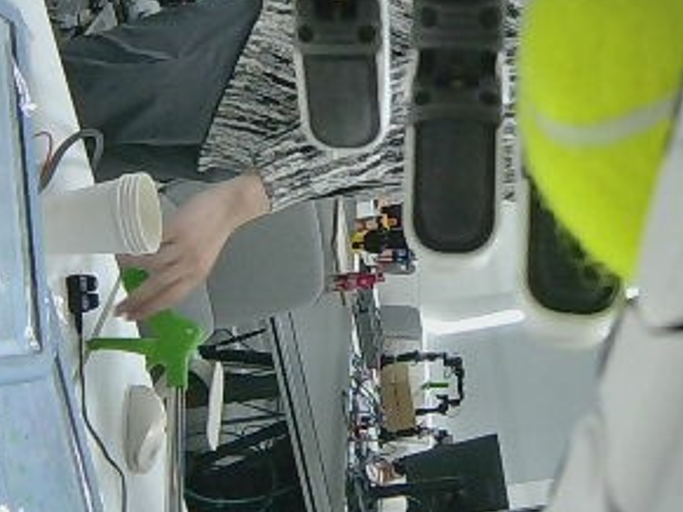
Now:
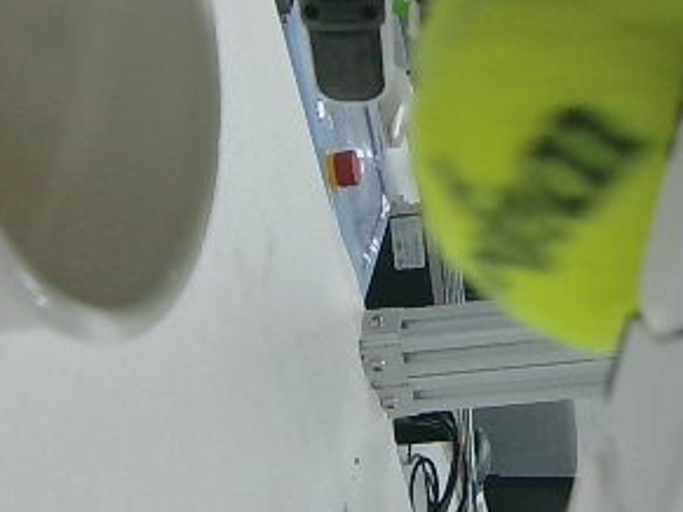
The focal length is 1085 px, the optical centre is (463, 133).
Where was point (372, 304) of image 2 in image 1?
out of view
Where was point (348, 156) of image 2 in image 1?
out of view
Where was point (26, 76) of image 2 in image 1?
out of view
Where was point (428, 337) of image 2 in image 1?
out of view
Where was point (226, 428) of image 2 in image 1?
out of view
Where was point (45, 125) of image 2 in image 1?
out of view
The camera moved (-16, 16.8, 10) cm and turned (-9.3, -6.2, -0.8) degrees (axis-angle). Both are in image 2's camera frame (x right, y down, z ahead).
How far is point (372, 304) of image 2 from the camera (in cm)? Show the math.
Same point in image 1: out of view, so can't triangulate
Depth by eye: about 105.2 cm
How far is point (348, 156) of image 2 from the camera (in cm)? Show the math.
Same point in image 1: out of view, so can't triangulate
Depth by eye: about 83.3 cm
